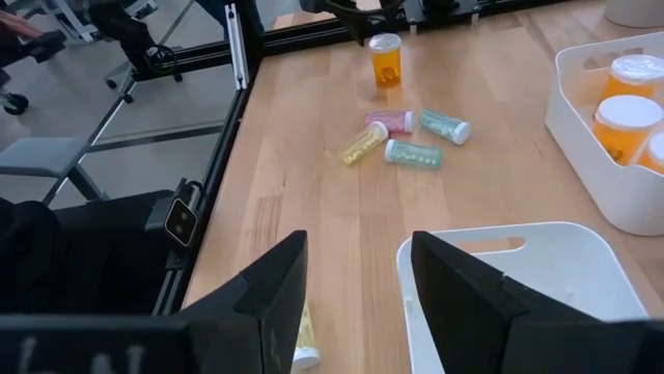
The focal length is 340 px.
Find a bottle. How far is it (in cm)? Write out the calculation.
Location: (443, 125)
Edge pixels: (421, 113), (468, 136)
Apparent size = √((468 − 421)² + (136 − 113)²) = 52 px
Physical size ≈ 6.8 cm
Distance = focal length × physical size ÷ apparent size = 340 × 6.8 ÷ 52 = 44.5 cm
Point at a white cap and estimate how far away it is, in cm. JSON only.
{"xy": [628, 112], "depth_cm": 30.4}
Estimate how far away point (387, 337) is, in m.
0.287
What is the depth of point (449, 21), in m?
0.605
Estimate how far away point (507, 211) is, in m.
0.344
